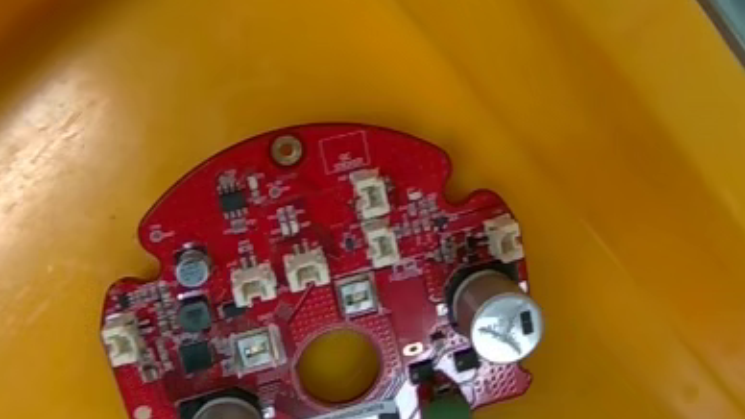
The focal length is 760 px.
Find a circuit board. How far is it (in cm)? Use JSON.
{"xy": [248, 260], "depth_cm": 15.6}
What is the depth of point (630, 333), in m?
0.187
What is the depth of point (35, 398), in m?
0.162
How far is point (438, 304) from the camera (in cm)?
16.7
